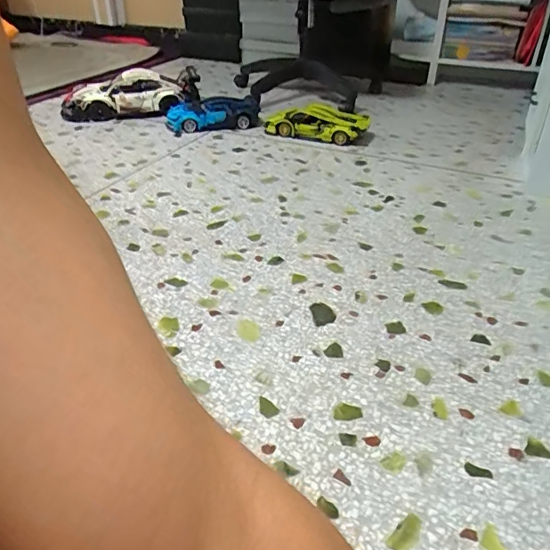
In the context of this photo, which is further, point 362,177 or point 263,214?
point 362,177

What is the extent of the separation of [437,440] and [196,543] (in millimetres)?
600

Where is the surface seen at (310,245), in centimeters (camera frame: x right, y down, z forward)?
(7.7, -6.5, 109.0)

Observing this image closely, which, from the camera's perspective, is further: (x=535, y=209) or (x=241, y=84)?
(x=241, y=84)

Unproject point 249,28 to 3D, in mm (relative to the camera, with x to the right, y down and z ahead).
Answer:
(-136, -1322, 2673)

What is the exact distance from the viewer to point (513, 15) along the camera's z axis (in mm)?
2056

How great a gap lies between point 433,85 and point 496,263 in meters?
1.496

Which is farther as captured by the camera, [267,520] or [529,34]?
[529,34]

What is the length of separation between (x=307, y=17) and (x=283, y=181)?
3.926 ft

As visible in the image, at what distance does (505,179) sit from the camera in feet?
4.582

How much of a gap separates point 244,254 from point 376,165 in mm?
623

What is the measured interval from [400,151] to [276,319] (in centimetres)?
92.3

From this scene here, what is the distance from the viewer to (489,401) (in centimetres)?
72.3

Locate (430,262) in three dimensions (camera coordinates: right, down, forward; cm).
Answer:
(32.6, -2.7, 104.6)

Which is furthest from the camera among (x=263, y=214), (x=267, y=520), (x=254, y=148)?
(x=254, y=148)

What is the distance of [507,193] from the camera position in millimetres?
1331

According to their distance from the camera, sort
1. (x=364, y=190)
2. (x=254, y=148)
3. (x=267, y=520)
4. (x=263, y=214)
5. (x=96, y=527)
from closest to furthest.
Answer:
(x=96, y=527) < (x=267, y=520) < (x=263, y=214) < (x=364, y=190) < (x=254, y=148)

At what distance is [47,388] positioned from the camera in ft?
0.416

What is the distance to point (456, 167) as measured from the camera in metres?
1.503

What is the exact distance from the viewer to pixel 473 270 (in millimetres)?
1017

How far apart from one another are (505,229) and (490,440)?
65.1cm

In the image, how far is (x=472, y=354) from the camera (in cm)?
80.3

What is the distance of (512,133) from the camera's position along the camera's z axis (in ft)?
5.544
